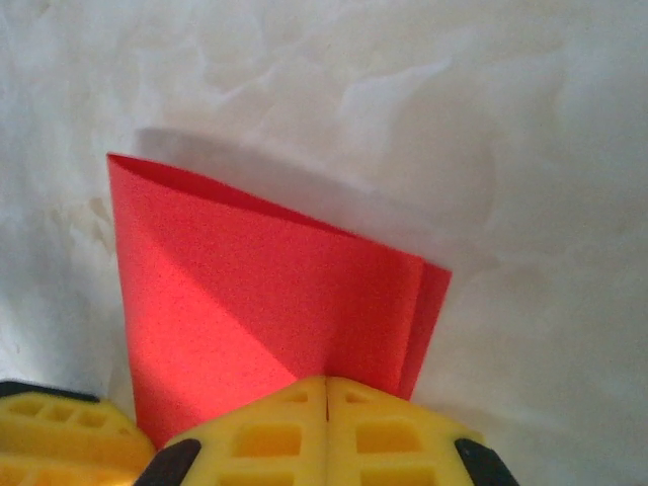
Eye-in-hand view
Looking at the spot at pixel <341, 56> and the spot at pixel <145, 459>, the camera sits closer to the spot at pixel <341, 56>.
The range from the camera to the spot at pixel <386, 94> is 2.9 in.
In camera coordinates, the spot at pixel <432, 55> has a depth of 2.7 in.
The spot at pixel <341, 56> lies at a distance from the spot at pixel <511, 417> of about 3.0 in.
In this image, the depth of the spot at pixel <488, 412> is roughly 3.0 in.
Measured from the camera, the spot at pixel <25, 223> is 7.1 in away.
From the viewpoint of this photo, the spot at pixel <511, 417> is 2.9 in away.
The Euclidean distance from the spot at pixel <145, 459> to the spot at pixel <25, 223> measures 4.7 in.
